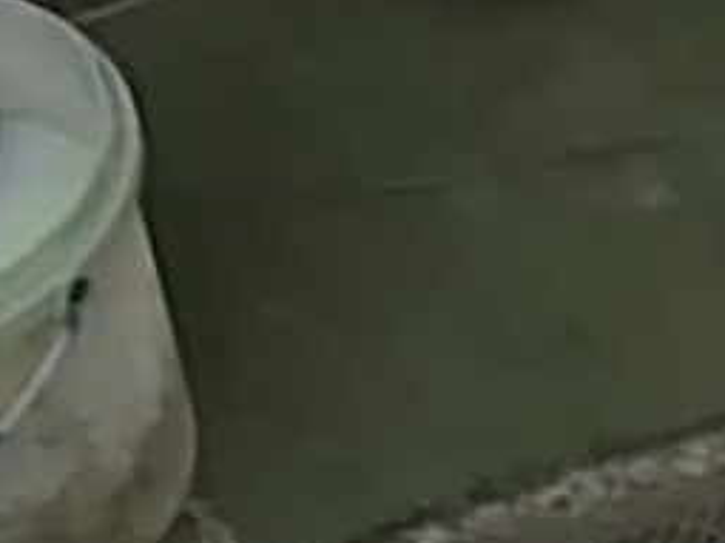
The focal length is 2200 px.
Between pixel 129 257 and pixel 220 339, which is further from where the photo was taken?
pixel 220 339

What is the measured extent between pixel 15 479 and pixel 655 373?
1.559 feet

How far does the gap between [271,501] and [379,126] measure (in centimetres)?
30.9

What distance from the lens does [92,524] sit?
54.24 inches

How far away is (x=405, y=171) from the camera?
1631mm

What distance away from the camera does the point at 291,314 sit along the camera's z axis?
1589mm

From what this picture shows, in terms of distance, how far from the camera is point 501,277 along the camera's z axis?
1.595 meters

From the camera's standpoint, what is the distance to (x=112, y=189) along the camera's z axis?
1274mm

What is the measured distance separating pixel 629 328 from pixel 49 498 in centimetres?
44.7

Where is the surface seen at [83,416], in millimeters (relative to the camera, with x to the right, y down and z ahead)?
(-165, 86, 1326)

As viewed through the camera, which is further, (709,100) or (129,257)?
(709,100)

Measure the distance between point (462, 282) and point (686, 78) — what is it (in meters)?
0.233

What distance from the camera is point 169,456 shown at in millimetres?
1433

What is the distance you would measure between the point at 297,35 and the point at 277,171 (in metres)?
0.124

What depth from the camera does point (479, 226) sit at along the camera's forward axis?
5.305 feet

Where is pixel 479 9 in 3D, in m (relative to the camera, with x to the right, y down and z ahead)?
(0.090, -0.202, 1.693)

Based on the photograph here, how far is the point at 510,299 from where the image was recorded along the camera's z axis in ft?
5.191

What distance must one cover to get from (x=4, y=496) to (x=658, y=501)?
41.4 centimetres

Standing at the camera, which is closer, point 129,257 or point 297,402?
point 129,257

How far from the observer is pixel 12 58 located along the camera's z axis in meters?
1.382

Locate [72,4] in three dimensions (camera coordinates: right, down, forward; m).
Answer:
(-0.239, -0.221, 1.828)
